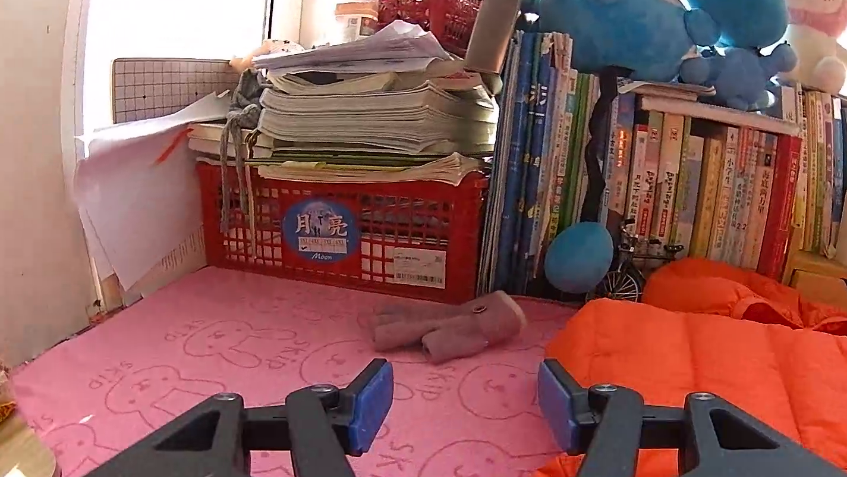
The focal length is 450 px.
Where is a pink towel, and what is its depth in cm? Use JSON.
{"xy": [233, 353], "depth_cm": 34.1}
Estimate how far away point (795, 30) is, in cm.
41.5
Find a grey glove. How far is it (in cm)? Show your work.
Position in the image: (453, 330)
Endpoints: (371, 339), (525, 320)
Size in the image = √((525 - 371)² + (339 - 320)²) = 155 px
True size ≈ 13.5 cm
Distance = focal length · true size / size in the image = 450 · 13.5 / 155 = 39.2 cm
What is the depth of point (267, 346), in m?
0.360
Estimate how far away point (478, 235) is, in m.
0.461
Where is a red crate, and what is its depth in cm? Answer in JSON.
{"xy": [346, 234], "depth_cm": 49.0}
